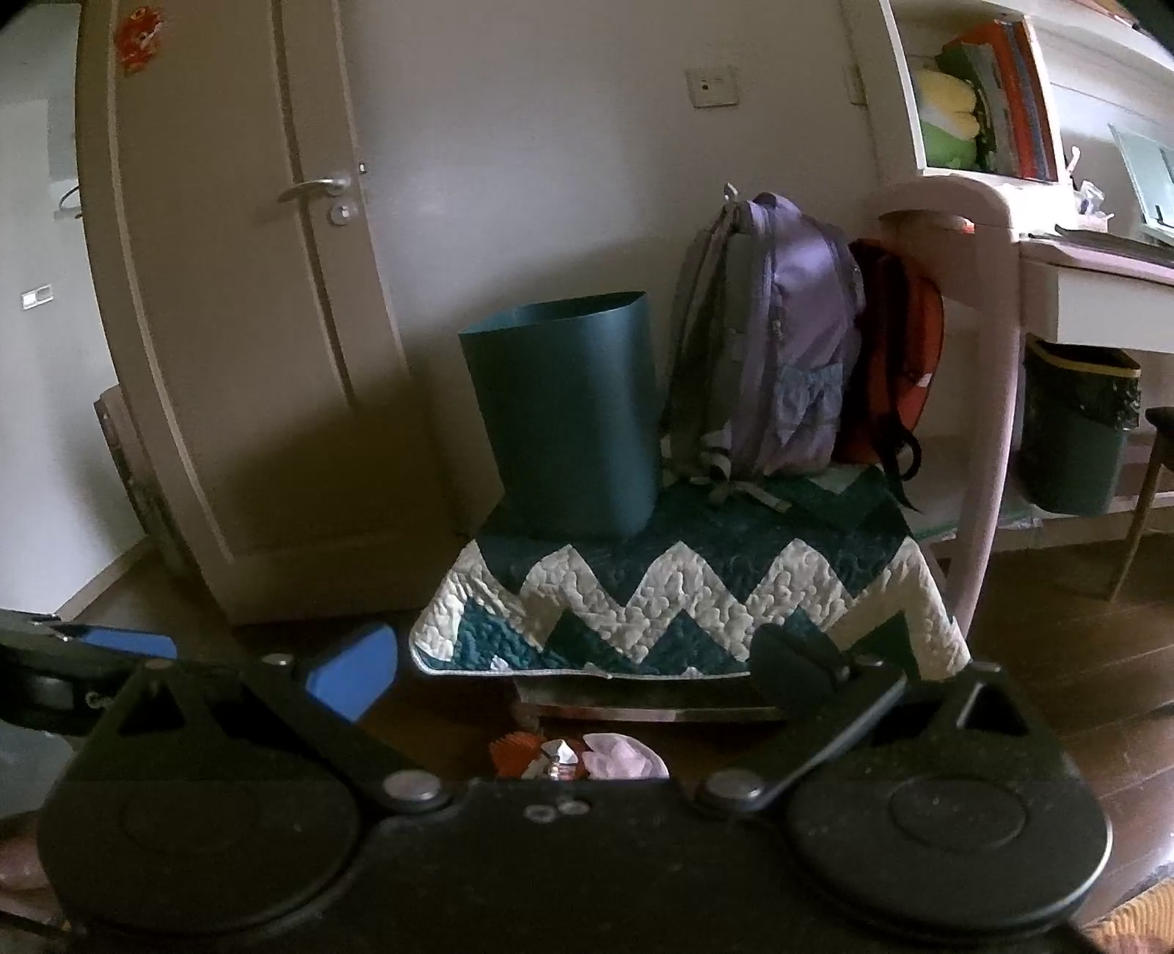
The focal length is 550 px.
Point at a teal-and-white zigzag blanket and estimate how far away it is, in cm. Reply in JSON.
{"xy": [674, 601], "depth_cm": 63.5}
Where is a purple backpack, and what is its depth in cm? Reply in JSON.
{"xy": [768, 303], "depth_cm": 63.4}
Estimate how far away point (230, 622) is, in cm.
128.7
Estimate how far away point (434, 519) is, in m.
1.17
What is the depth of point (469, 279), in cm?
100.0
